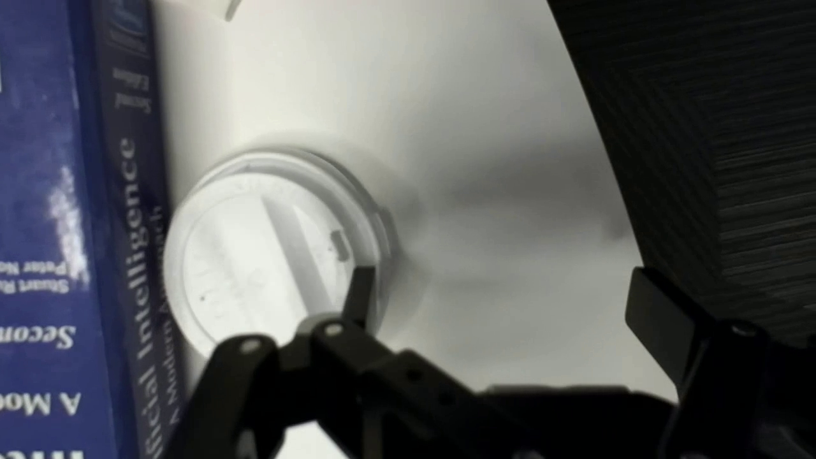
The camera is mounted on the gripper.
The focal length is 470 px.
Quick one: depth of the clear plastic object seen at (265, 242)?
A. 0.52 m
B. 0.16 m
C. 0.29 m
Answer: B
